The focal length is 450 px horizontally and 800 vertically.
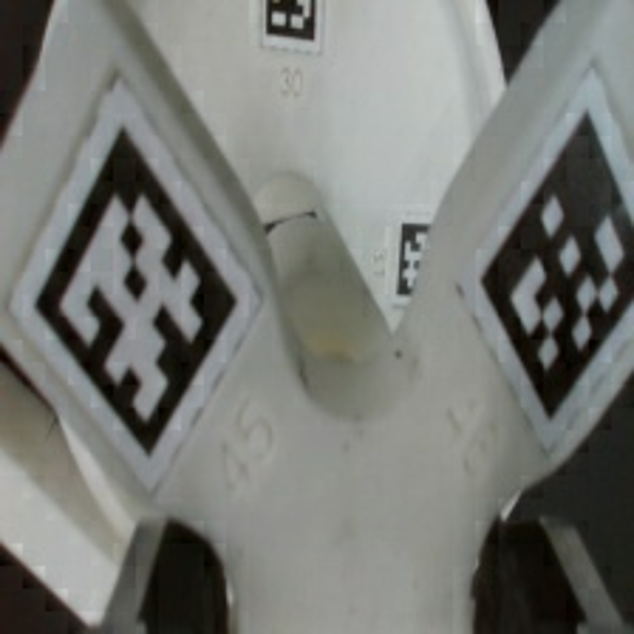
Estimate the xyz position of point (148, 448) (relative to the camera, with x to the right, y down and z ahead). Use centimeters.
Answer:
(-2.6, 1.2, 6.7)

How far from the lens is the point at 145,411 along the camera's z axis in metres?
0.066

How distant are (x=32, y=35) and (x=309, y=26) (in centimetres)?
10.8

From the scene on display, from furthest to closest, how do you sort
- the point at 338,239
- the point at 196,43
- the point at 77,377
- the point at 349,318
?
the point at 196,43 → the point at 338,239 → the point at 349,318 → the point at 77,377

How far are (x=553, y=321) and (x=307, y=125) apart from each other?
0.456 ft

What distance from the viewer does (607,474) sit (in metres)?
0.257

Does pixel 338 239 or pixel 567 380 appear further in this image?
pixel 338 239

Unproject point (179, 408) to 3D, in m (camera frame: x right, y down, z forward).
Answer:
(-0.021, 0.008, 0.066)

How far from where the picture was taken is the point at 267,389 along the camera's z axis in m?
0.067

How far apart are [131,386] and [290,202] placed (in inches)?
4.61

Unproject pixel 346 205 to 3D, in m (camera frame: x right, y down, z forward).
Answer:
(0.011, -0.027, 0.201)

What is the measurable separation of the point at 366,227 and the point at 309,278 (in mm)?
97

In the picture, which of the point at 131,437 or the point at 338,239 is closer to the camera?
the point at 131,437

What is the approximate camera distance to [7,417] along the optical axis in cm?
17.9

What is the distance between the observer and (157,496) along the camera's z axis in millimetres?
69

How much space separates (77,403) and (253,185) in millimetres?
135

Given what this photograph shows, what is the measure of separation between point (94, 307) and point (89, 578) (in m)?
0.154

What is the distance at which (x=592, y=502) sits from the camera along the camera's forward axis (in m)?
0.259

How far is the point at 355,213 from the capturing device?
0.202 metres

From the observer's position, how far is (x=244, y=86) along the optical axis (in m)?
0.185

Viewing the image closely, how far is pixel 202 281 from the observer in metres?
0.062

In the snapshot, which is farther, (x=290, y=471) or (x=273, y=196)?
(x=273, y=196)

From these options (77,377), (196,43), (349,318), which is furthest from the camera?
(196,43)
